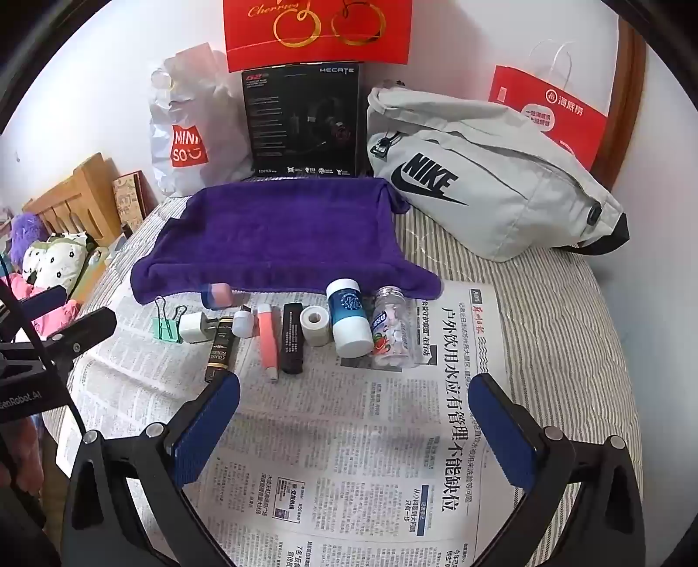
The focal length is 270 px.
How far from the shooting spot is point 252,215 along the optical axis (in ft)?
1.309

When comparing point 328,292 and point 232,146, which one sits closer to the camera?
point 328,292

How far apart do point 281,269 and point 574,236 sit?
1.256 feet

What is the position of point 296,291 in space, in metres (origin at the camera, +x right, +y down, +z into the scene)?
(-0.067, -0.006, 0.306)

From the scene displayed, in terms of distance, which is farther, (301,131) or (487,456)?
(301,131)

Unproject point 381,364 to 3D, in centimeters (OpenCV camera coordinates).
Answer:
(2.5, 6.5, 25.0)

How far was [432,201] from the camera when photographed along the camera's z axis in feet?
1.198

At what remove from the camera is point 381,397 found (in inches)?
9.14

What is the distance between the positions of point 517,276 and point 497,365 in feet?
0.520

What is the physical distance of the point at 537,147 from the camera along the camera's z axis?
23.1 centimetres

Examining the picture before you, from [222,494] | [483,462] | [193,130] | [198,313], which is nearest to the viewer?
[222,494]

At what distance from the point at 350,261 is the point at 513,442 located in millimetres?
289

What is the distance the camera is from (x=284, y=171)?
481mm

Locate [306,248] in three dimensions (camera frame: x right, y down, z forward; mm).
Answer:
(-64, -64, 349)

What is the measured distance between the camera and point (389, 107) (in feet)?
1.073

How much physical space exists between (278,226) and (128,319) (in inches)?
10.38

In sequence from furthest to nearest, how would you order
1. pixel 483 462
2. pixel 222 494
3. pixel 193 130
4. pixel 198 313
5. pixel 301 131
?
pixel 301 131 > pixel 193 130 > pixel 198 313 > pixel 483 462 > pixel 222 494

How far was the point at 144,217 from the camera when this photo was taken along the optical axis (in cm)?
65.6

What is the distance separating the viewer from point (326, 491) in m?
0.175

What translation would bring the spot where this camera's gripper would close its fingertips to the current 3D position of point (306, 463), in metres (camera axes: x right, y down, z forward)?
(-0.041, 0.101, 0.058)

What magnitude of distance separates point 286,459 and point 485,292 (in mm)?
279

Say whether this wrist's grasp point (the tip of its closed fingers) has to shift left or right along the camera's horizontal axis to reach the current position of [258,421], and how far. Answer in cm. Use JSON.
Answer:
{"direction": "left", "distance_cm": 8.6}

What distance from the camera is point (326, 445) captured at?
7.74 inches

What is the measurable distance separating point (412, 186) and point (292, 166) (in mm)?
242

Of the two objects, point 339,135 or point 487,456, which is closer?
point 487,456

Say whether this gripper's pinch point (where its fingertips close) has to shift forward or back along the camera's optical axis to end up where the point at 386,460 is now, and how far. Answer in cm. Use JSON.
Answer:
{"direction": "forward", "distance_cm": 6.2}

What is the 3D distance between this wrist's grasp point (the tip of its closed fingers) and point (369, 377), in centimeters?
12.4
